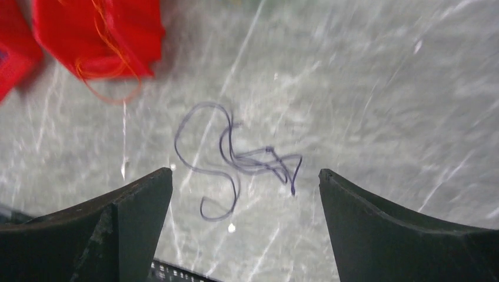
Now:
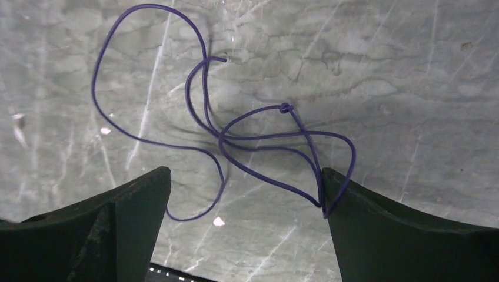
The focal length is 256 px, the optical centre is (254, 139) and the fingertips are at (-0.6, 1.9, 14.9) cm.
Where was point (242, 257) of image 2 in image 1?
[245, 258]
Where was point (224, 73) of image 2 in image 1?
[239, 133]
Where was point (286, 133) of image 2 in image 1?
[270, 163]
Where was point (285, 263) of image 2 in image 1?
[274, 261]
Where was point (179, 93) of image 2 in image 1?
[216, 143]
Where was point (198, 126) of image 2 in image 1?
[224, 162]
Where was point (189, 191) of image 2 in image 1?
[215, 205]
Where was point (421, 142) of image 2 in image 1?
[339, 167]
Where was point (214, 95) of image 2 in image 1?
[234, 144]
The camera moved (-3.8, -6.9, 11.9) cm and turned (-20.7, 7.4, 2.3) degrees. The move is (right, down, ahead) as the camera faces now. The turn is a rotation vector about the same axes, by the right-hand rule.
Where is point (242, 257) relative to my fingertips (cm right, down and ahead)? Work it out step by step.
In image 1: (245, 258)
Lens distortion: small
Without the rotation = (245, 258) rotated by (20.7, -7.4, -2.3) degrees = (216, 159)
Disparity in y = 159 - 257 = -98 px
Pixels from centre = 159 - 139 = 20 px
Depth = (focal length * move down - pixels from centre * move ahead) / disparity = (256 * (-6.9) - 20 * 11.9) / (-98) = (-1766.4 - 238) / (-98) = -2004.4 / (-98) = 20.5 cm
Right of the camera = (x - centre x) * depth / focal length = (242 - 254) * 20.5 / 256 = -1.0 cm
Down from the camera = (y - centre y) * depth / focal length = (257 - 139) * 20.5 / 256 = 9.4 cm
Offset = (right, down, depth) - fingertips = (-1.0, 9.4, 20.5) - (-0.6, 1.9, 14.9) = (-0.4, 7.5, 5.6) cm
Would closing now pinch that exact spot? no
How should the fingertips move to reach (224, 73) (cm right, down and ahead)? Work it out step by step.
In image 1: (239, 133)
Lens distortion: small
Without the rotation = (239, 133) rotated by (20.7, -7.4, -2.3) degrees = (200, 36)
Disparity in y = 36 - 73 = -37 px
Pixels from centre = 36 - 139 = -103 px
Depth = (focal length * move down - pixels from centre * move ahead) / disparity = (256 * (-6.9) - (-103) * 11.9) / (-37) = (-1766.4 - (-1225.7)) / (-37) = -540.7 / (-37) = 14.6 cm
Right of the camera = (x - centre x) * depth / focal length = (224 - 254) * 14.6 / 256 = -1.7 cm
Down from the camera = (y - centre y) * depth / focal length = (73 - 139) * 14.6 / 256 = -3.8 cm
Offset = (right, down, depth) - fingertips = (-1.7, -3.8, 14.6) - (-0.6, 1.9, 14.9) = (-1.1, -5.7, -0.3) cm
Would closing now pinch that exact spot? no
